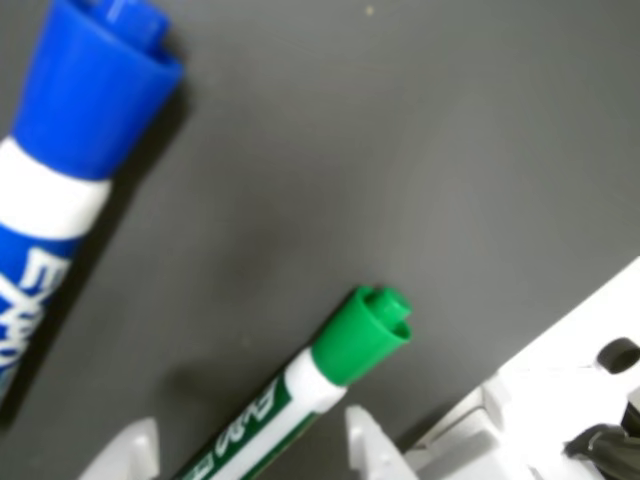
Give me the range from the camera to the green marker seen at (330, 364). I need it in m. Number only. 0.099
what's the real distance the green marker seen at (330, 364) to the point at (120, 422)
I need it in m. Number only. 0.078
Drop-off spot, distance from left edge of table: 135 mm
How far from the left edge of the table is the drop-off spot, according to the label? The drop-off spot is 135 mm from the left edge of the table.
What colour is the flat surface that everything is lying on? The surface is dark grey.
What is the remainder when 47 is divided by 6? The remainder is 5.
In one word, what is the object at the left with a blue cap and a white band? Marker
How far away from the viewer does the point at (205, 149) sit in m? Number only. 0.078
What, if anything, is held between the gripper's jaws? Nothing, the jaws are open
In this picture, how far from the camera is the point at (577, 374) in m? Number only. 0.135
